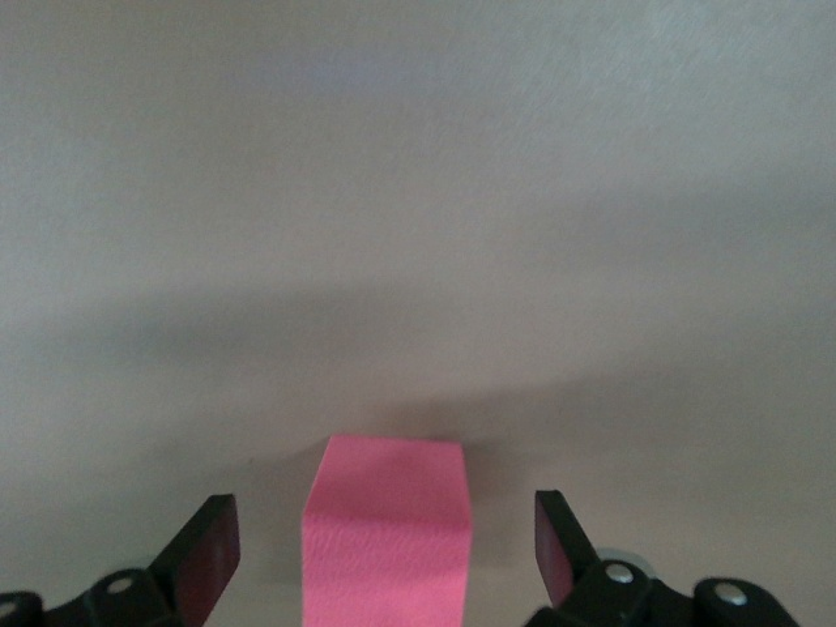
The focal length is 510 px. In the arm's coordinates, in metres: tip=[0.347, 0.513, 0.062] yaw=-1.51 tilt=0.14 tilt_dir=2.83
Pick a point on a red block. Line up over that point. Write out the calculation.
Red block: at (388, 529)
Spot straight below the gripper: (402, 414)
Gap right in the image ≈ -0.001 m
Gap up in the image ≈ -0.011 m
Image right, in the arm's axes = (cos(yaw), sin(yaw)) = (cos(-1.51), sin(-1.51)) = (0.061, -0.998)
Image up, in the arm's axes = (-sin(yaw), cos(yaw)) = (0.998, 0.061)
Move = gap right × image right + gap up × image up = -0.001 × (0.061, -0.998) + (-0.011) × (0.998, 0.061) = (-0.011, 0.000) m
Goal = tip + move = (0.347, 0.513) + (-0.011, 0.000) = (0.336, 0.513) m
Length of the move = √((-0.011)² + 0.000²) = 0.011 m
Lined up before the move (within 0.02 m)? 0.011 < 0.02, so yes
